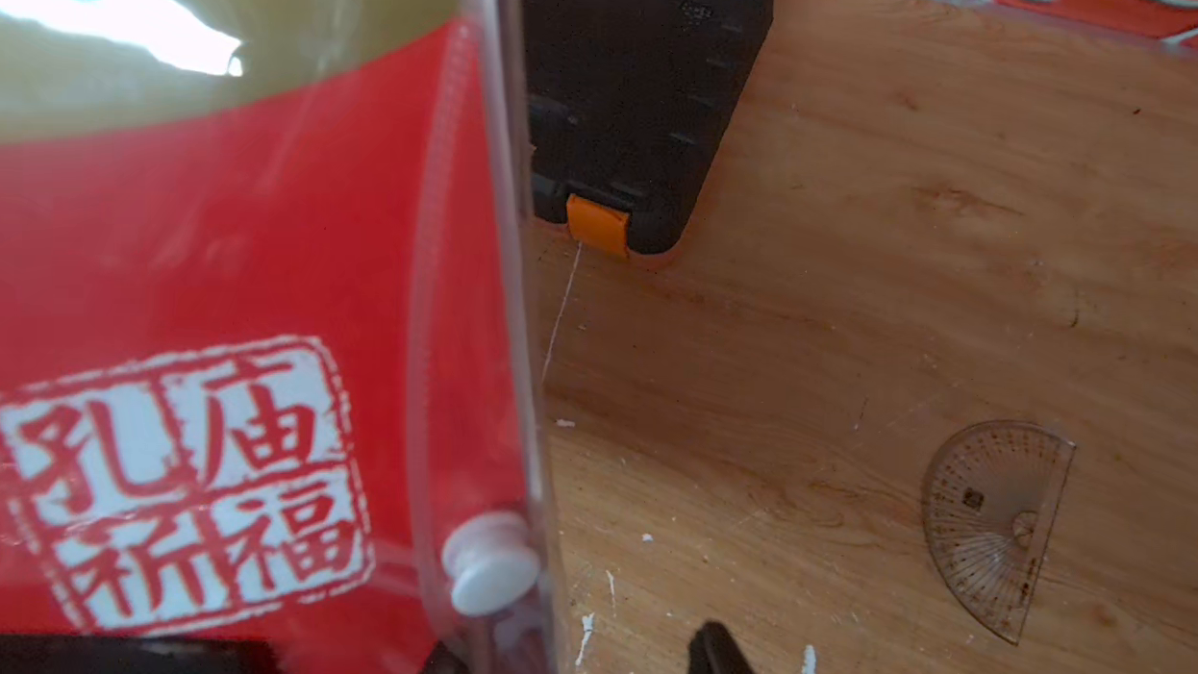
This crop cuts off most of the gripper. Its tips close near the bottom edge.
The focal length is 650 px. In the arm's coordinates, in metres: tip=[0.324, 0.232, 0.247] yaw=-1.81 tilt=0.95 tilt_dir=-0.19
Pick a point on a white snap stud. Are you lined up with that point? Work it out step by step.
White snap stud: at (492, 561)
Going straight down, the gripper lands at: (627, 662)
Gap right in the picture ≈ -0.012 m
Gap up in the picture ≈ 0.011 m
Picture right, in the arm's axes = (cos(yaw), sin(yaw)) = (cos(-1.81), sin(-1.81)) = (-0.237, -0.972)
Picture up, in the arm's axes = (-sin(yaw), cos(yaw)) = (0.972, -0.237)
Move = gap right × picture right + gap up × picture up = -0.012 × (-0.237, -0.972) + 0.011 × (0.972, -0.237) = (0.014, 0.009) m
Goal = tip + move = (0.324, 0.232) + (0.014, 0.009) = (0.338, 0.241) m
Distance to move = √(0.014² + 0.009²) = 0.017 m
Lined up (within 0.02 m)? 0.017 < 0.02, so yes
